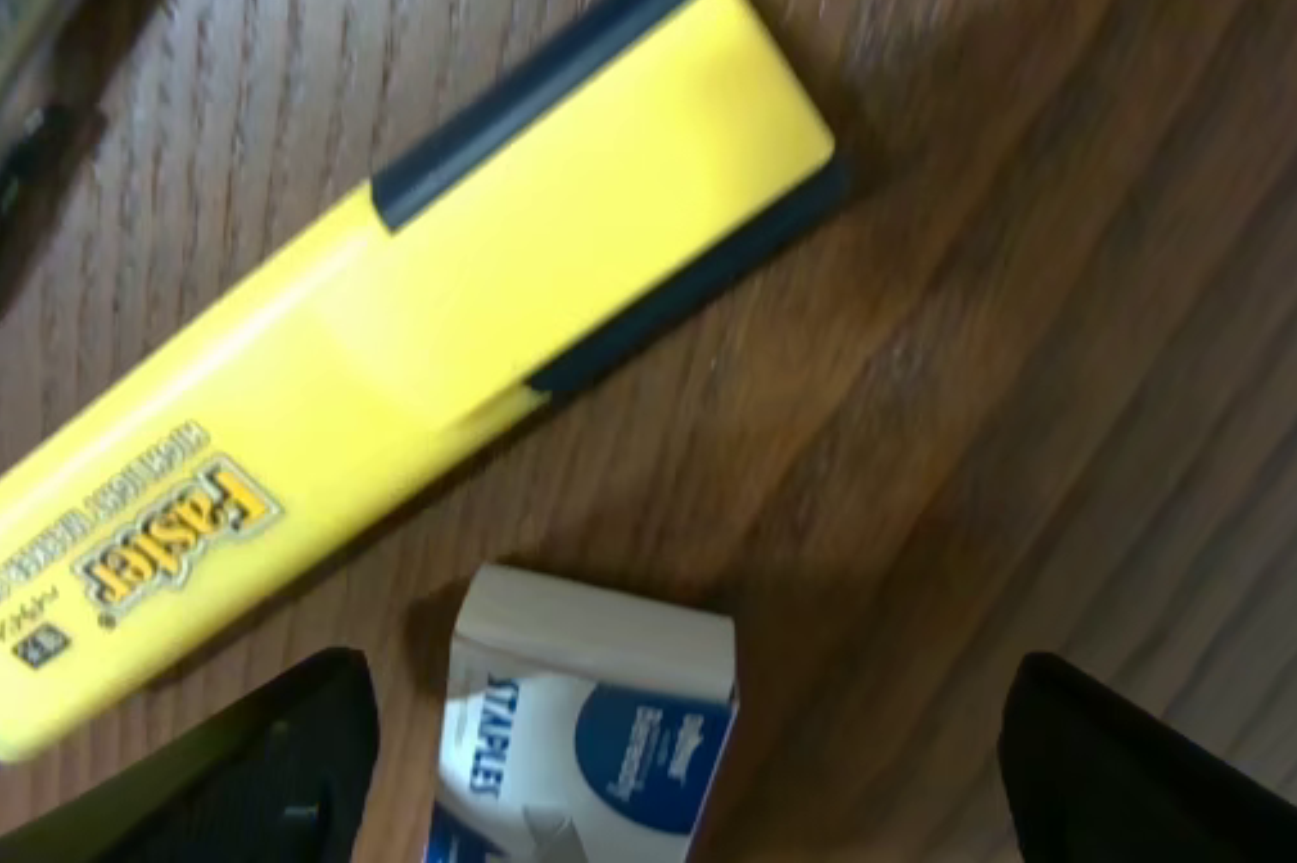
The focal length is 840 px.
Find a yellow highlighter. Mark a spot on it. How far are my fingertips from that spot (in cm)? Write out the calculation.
Where the fingertips would meet: pixel (675, 697), depth: about 9.5 cm
Yellow highlighter: pixel (342, 389), depth: about 7.2 cm
Ahead = object depth - fingertip depth = 7.2 - 9.5 = -2.3 cm
Right of the fingertips: about -2.9 cm
Down from the fingertips: about -3.5 cm
Distance = sqrt(ahead^2 + right^2 + down^2) = sqrt((-2.3)^2 + (-2.9)^2 + (-3.5)^2) = 5.1 cm
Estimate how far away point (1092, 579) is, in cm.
10.0
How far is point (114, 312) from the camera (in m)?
0.084
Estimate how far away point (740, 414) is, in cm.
9.0
